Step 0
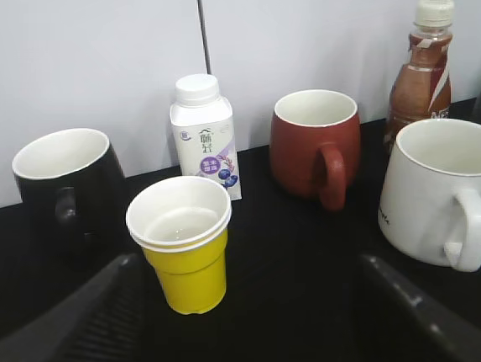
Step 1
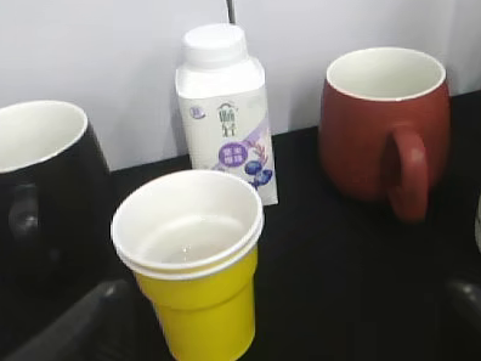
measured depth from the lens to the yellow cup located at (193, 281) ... 26 cm
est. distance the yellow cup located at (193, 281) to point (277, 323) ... 8 cm
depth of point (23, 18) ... 39 cm
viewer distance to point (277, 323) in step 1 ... 32 cm
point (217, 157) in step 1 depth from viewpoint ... 38 cm
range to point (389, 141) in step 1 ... 36 cm
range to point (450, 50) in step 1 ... 49 cm
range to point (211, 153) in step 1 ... 38 cm
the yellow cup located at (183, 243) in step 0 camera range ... 25 cm
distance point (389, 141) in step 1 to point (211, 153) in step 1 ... 11 cm
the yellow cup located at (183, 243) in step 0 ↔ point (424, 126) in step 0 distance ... 22 cm
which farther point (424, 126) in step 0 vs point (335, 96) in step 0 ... point (335, 96) in step 0
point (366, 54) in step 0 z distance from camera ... 47 cm
